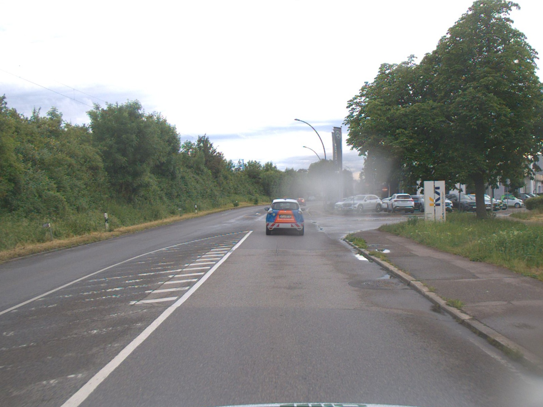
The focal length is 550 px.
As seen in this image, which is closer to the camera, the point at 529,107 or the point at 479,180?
the point at 529,107

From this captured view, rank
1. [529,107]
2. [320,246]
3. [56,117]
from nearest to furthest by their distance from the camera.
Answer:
1. [320,246]
2. [529,107]
3. [56,117]

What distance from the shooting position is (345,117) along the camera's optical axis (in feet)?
97.2

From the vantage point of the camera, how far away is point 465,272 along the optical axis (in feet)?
34.6

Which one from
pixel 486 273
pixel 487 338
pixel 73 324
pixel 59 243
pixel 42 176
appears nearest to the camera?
pixel 487 338

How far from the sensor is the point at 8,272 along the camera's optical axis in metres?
13.5

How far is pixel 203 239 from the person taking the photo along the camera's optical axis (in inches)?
826

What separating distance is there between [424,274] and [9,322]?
720 cm

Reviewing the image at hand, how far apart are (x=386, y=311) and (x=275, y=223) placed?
16024 mm

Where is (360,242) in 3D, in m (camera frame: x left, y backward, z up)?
(-2.96, -18.00, -1.24)

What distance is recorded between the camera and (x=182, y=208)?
5122 centimetres

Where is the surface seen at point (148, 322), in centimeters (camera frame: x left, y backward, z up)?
(152, -687, -140)

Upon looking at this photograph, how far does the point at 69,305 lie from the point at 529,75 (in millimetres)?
22687

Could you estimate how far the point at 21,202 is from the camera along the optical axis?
84.7 feet

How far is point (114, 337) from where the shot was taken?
243 inches

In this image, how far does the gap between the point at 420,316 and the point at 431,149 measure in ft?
81.7

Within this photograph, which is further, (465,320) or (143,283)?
(143,283)

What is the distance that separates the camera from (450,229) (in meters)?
20.4

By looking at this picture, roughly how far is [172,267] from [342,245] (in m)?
7.49

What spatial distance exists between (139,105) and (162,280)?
34.1 meters

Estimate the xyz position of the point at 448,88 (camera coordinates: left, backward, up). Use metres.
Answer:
(-8.27, -25.23, 5.14)

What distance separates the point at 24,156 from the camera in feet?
102

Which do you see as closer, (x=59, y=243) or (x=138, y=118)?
(x=59, y=243)
